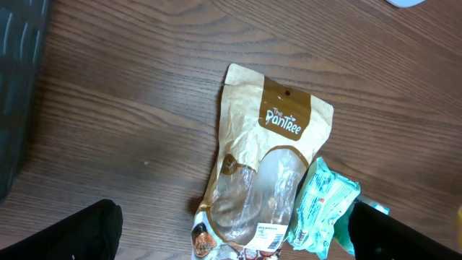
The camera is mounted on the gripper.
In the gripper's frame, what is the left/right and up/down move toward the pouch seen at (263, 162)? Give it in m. Right by 0.036 m / down by 0.078 m
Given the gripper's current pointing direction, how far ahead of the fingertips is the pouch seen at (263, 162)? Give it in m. 0.152 m
